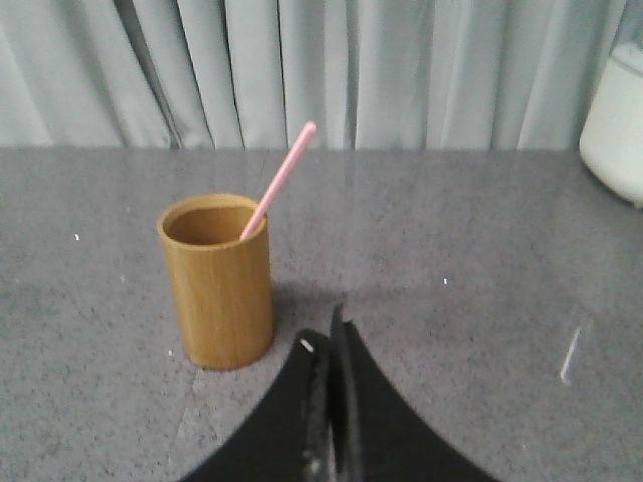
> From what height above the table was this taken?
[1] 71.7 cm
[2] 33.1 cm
2
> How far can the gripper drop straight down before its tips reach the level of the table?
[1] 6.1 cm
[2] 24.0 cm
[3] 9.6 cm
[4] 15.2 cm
2
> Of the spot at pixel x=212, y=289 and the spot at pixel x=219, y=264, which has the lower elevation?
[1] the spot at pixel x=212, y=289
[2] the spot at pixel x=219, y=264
1
